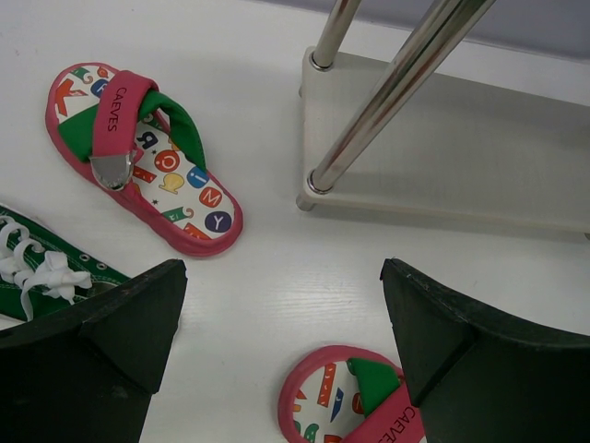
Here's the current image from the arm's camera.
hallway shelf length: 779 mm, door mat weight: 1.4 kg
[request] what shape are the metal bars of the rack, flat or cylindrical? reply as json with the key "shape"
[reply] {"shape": "cylindrical"}
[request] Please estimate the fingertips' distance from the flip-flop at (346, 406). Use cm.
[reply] 27.1 centimetres.
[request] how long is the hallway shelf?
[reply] 779 mm
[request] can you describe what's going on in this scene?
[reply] the camera looks down at a pale floor with some footwear scattered on it, next to a rack with shiny metal bars and a flat base. there are two red sandals with colourful patterned insoles, one only partly in view, and a green shoe with white laces at the left. two dark gripper fingers reach in from the bottom corners.
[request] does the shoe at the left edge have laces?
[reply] yes, it has white laces.
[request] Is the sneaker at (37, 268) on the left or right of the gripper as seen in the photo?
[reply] Left.
